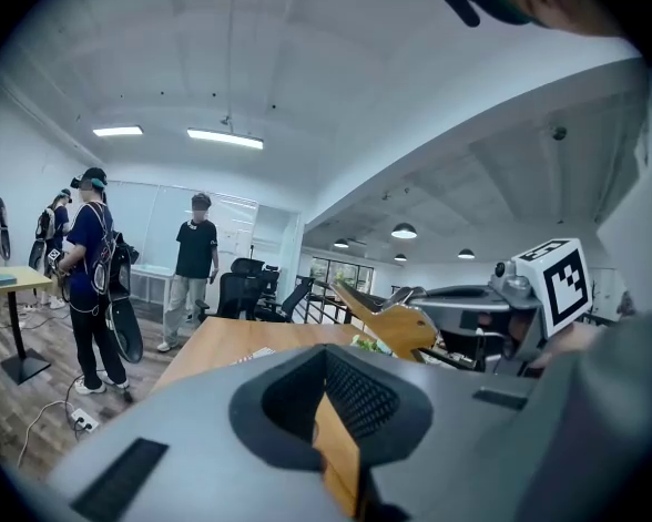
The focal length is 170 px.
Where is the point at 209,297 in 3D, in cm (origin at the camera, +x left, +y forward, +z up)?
(219.2, 270.5, -69.6)

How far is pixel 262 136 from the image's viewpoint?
2.604 meters

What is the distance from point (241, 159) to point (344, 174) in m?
2.351

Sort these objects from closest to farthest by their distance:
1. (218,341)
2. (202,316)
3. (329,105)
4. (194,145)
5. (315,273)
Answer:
(218,341) → (202,316) → (329,105) → (194,145) → (315,273)

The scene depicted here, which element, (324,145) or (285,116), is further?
(324,145)

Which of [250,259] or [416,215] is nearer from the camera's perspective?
[250,259]

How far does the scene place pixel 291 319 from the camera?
2275 mm

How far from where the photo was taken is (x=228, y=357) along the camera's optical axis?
1.754 ft

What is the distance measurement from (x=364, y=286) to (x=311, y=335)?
4.991m

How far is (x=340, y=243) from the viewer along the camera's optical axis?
5.102 m

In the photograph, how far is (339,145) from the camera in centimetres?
245.0

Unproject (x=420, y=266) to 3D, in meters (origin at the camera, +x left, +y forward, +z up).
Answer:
(-3.411, 5.595, -0.202)

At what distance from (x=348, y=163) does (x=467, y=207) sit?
3.448 metres

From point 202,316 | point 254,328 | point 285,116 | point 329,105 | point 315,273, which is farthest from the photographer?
point 315,273

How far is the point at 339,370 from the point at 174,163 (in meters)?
4.438

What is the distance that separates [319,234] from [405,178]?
128.45 inches

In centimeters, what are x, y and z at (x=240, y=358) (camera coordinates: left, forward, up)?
(32.9, 54.7, -38.0)

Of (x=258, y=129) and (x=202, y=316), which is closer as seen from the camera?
(x=202, y=316)

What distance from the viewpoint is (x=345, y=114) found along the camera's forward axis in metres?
2.107

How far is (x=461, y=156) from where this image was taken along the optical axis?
2113 mm

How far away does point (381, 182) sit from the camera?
1.627 meters

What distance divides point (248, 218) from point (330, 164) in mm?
1888

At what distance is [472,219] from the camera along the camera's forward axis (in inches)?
148.21
